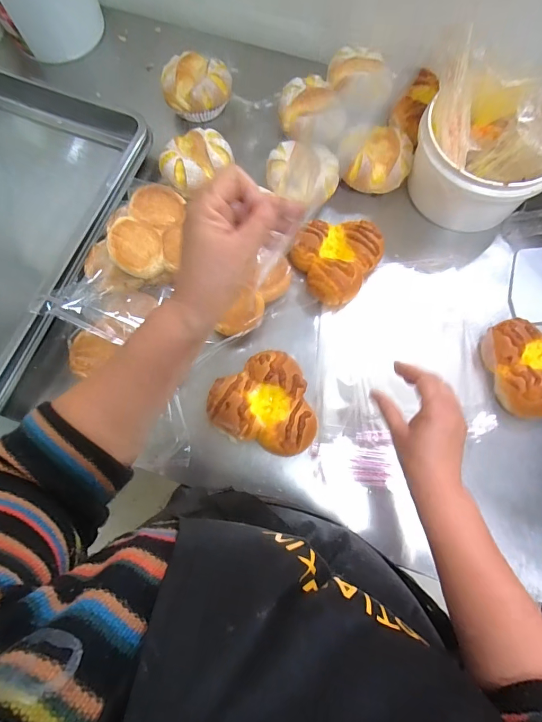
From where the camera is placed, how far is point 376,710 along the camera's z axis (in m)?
0.18

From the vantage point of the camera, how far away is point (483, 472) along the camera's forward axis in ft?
1.76

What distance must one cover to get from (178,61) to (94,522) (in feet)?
2.45

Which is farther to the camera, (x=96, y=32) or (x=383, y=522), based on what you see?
(x=96, y=32)

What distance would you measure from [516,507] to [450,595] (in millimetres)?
252

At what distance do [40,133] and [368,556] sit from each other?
109.1 centimetres

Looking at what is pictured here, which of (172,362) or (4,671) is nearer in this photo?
(4,671)

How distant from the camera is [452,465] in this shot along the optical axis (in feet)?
1.22

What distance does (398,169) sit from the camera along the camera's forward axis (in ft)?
2.06

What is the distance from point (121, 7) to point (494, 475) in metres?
1.09

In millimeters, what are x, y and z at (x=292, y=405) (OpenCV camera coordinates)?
(28, 61, 524)

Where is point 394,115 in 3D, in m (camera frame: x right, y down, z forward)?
(0.211, -0.418, 0.662)

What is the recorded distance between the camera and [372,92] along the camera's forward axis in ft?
2.15

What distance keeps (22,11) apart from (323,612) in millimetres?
989

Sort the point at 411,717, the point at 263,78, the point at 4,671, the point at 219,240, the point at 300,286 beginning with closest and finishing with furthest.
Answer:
the point at 4,671
the point at 411,717
the point at 219,240
the point at 300,286
the point at 263,78

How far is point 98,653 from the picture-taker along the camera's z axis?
0.523ft

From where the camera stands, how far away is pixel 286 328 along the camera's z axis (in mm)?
602

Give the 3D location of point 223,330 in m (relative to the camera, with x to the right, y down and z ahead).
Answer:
(-0.070, -0.044, 0.564)

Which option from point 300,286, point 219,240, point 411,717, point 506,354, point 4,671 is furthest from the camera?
point 300,286

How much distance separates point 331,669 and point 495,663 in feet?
0.61

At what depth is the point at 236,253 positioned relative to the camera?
0.959 feet

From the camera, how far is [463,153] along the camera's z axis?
0.56 m

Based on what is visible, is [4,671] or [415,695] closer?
[4,671]
